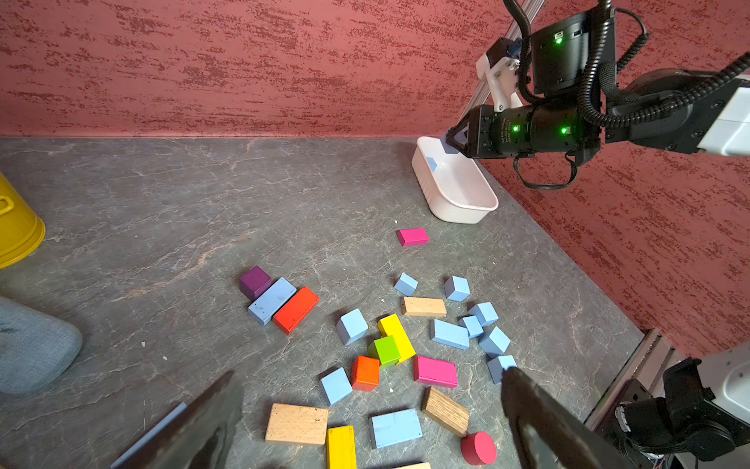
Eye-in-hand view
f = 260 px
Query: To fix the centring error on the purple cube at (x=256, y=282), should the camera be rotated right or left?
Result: left
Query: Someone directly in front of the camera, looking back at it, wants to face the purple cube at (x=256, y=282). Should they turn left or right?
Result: right
